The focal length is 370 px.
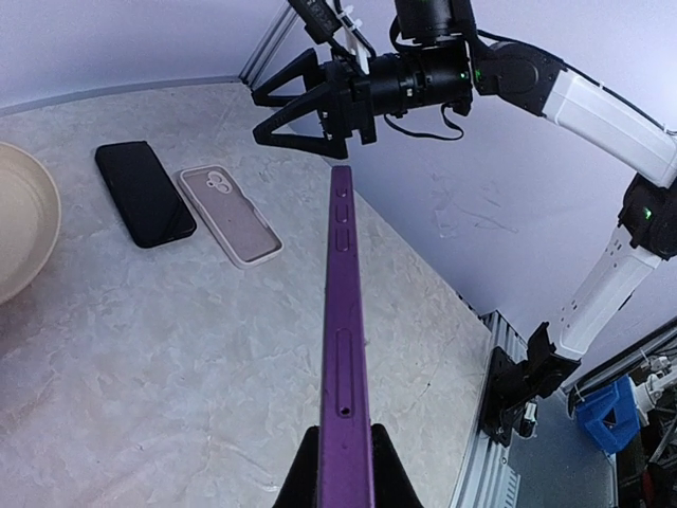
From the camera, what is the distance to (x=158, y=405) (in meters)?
0.261

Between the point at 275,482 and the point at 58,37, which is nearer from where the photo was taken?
the point at 275,482

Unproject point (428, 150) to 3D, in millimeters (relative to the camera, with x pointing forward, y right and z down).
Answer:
(667, 166, -194)

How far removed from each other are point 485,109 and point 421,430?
1.723 ft

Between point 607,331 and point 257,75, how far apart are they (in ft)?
3.063

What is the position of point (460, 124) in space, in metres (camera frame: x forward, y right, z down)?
(0.621, 0.217, -0.234)

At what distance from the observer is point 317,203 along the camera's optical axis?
1.908ft

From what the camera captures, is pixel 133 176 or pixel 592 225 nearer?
pixel 133 176

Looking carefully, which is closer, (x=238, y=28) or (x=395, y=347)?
(x=395, y=347)

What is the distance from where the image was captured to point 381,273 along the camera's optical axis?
56.7 centimetres

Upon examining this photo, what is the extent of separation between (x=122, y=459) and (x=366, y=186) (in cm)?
64.6

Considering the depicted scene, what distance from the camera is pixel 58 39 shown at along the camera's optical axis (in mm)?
320

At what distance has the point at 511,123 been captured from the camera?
58.1cm

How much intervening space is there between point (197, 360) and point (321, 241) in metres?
0.265

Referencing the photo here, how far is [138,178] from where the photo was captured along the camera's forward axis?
0.376 meters

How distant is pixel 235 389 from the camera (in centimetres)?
31.4

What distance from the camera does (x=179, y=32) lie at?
1.617 ft
